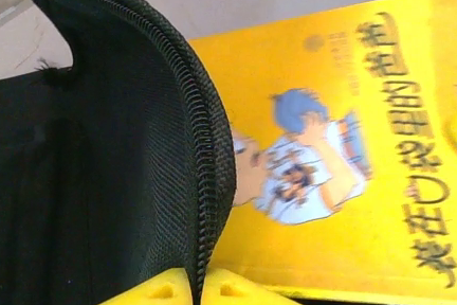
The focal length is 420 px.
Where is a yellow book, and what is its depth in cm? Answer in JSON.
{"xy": [362, 207], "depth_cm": 19.0}
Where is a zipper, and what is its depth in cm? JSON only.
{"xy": [178, 59], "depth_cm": 11.5}
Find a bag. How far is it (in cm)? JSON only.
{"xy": [16, 201], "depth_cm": 31.3}
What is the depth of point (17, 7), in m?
0.509
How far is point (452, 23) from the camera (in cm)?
20.1
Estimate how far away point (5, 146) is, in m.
0.333
